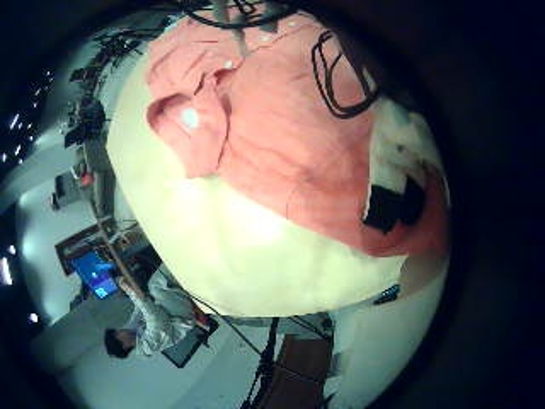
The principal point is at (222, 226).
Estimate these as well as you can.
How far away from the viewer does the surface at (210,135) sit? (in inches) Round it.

It's about 5 in away.

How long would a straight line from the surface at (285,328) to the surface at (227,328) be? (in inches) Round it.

approx 67 in

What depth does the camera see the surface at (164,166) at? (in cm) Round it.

Its depth is about 21 cm.

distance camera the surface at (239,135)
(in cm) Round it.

12 cm, roughly.

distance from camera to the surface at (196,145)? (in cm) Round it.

The surface at (196,145) sits about 15 cm away.

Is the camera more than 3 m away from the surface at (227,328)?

no

